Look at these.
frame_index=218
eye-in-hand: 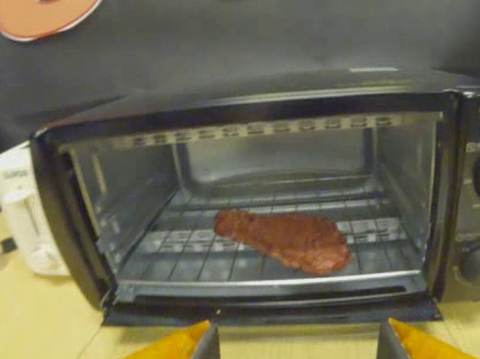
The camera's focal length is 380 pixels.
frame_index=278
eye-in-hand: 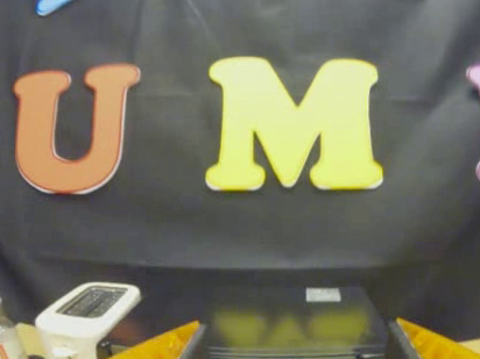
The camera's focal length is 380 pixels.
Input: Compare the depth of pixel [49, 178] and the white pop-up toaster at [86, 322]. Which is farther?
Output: Pixel [49, 178]
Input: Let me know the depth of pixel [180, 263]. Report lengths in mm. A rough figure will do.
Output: Approximately 714mm
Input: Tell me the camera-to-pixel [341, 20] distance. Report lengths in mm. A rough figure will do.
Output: Approximately 723mm
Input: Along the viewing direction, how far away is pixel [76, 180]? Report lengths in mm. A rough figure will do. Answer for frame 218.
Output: Approximately 252mm
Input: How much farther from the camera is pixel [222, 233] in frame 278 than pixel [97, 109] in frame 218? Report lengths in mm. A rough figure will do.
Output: 432mm
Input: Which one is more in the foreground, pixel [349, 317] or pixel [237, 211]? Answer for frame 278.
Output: Pixel [349, 317]
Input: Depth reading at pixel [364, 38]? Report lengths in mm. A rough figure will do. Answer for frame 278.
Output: Approximately 719mm
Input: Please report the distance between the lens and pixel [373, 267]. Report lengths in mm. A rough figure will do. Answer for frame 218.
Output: Approximately 272mm
